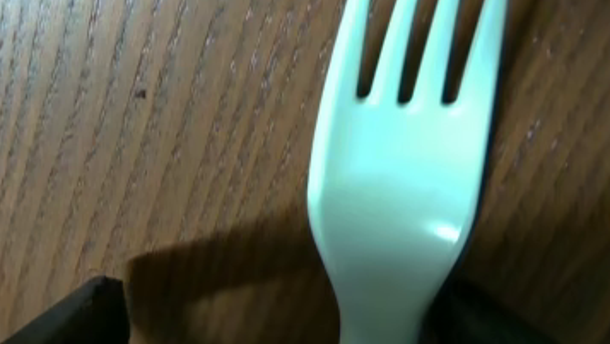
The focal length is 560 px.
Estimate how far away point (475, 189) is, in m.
0.085
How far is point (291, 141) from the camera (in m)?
0.089
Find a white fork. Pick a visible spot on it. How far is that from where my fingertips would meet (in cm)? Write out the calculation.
Where the fingertips would meet: at (268, 309), depth ≈ 9.5 cm
White fork: at (397, 153), depth ≈ 8.4 cm
Forward = object depth - fingertip depth = 8.4 - 9.5 = -1.1 cm
Right of the fingertips ≈ 2.0 cm
Down from the fingertips ≈ -2.8 cm
Straight-line distance = sqrt(forward^2 + right^2 + down^2) = sqrt((-1.1)^2 + 2.0^2 + (-2.8)^2) = 3.6 cm
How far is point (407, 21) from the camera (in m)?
0.080
